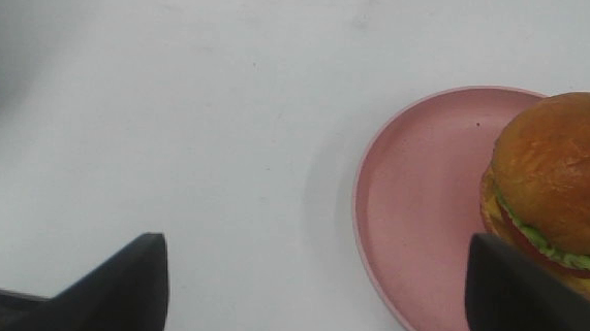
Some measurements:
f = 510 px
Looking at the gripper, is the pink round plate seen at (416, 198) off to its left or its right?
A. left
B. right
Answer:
B
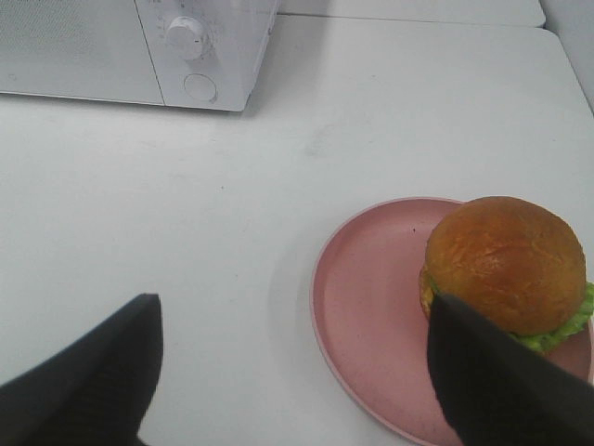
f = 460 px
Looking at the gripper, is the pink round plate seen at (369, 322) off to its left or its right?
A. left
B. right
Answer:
B
